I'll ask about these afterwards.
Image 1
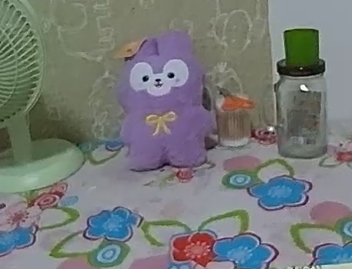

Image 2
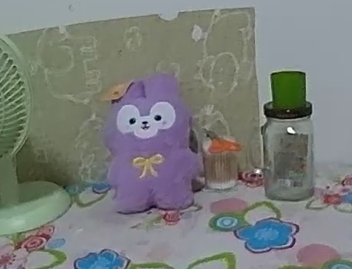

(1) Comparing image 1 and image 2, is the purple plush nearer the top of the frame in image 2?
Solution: no
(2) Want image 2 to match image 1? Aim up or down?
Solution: down
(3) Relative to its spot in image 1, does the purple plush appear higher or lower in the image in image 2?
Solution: lower
